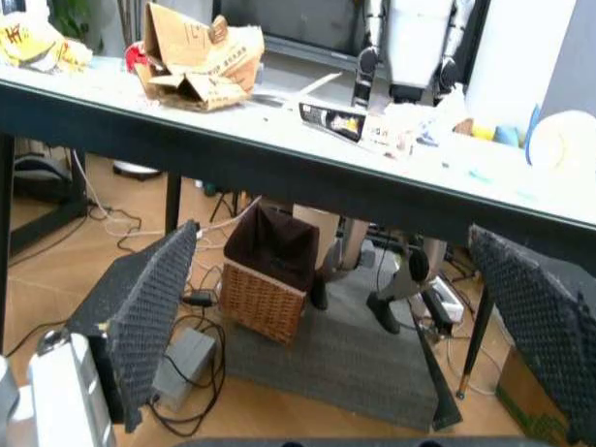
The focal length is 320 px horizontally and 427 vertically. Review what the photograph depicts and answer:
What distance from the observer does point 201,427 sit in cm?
96.5

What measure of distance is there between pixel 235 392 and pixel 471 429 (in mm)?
867

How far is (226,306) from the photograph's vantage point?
1.15 meters

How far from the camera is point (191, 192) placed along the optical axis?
96.39 inches

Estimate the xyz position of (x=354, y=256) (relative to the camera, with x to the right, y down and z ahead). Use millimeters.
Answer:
(209, 91, 1161)

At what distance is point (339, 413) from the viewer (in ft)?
3.60

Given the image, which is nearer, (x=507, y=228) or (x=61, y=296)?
(x=507, y=228)

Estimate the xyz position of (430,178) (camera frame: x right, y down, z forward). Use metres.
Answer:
(0.135, -0.034, 0.317)

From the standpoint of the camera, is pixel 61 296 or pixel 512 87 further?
pixel 512 87

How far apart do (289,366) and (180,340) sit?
1.346 ft

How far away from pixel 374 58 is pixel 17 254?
5.606ft

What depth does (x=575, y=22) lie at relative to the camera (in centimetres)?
155.8

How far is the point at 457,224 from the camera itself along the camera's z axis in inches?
12.71

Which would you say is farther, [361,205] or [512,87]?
[512,87]

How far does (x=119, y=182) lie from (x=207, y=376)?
1.70m

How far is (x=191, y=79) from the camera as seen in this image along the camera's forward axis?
1.192ft

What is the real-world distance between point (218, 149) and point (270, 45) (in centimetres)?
226.7

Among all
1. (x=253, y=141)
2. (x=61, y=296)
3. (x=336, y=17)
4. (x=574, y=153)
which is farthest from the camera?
(x=336, y=17)

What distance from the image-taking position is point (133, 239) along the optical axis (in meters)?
1.75

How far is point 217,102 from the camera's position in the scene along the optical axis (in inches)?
15.50

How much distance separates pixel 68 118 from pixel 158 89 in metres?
0.10

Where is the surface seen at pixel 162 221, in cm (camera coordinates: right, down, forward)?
(-85.2, -0.9, 197.0)

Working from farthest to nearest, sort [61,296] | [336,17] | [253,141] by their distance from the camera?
[336,17]
[61,296]
[253,141]
